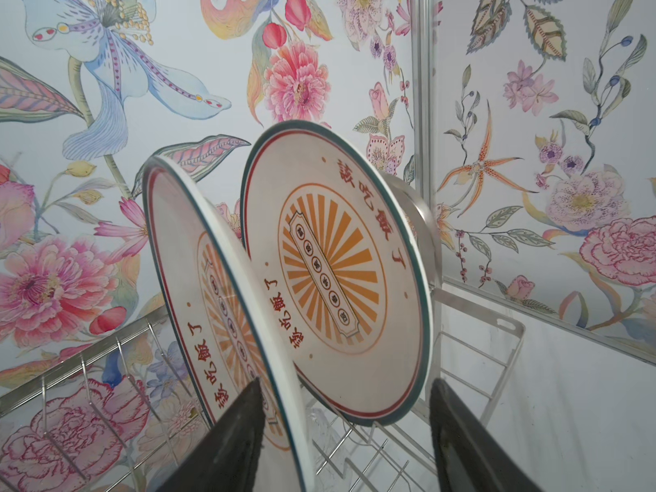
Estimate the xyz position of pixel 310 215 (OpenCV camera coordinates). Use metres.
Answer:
(-0.012, -0.022, 0.208)

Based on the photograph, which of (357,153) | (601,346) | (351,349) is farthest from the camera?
(601,346)

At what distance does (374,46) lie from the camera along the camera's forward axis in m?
0.524

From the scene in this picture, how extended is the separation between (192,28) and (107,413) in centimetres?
48.2

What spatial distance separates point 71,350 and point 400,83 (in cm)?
69.1

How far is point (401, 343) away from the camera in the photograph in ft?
0.506

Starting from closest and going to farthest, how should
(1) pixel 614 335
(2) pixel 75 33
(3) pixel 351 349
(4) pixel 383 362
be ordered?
(4) pixel 383 362 → (3) pixel 351 349 → (2) pixel 75 33 → (1) pixel 614 335

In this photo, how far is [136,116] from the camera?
0.338 metres

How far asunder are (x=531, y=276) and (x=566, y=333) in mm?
135

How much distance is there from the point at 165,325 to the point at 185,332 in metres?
0.223

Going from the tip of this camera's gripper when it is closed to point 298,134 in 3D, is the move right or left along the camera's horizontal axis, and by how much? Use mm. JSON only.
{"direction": "left", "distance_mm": 23}

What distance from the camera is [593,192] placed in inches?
18.33

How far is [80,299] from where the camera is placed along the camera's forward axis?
352 mm

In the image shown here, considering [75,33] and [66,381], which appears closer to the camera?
[75,33]

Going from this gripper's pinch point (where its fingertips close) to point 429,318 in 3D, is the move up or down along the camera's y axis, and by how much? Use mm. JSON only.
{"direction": "up", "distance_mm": 18}

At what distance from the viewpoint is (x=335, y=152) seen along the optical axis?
0.150m

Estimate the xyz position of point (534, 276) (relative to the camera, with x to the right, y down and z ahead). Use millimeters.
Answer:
(479, 67, 608)

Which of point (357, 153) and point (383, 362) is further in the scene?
point (383, 362)

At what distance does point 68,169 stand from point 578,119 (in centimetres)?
73.2

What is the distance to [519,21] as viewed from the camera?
449mm

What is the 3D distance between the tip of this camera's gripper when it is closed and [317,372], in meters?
0.153

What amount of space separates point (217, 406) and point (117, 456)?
329mm

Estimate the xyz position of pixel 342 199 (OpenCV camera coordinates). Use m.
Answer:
(0.010, -0.027, 0.173)

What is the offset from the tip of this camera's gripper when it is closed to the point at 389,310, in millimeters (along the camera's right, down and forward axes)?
(31, -13, 69)

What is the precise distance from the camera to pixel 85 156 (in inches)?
12.64

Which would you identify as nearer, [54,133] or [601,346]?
[54,133]

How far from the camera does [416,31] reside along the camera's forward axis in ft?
1.850
